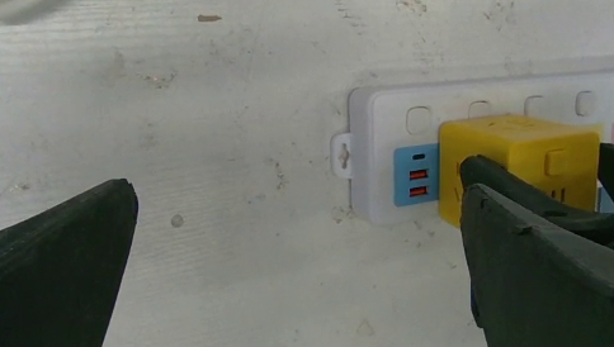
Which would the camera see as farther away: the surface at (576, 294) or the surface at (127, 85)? surface at (127, 85)
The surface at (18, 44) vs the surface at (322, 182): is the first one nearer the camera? yes
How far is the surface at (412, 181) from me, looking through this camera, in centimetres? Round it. 31
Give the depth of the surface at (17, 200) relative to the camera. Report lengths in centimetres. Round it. 27
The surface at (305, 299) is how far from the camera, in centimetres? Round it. 34
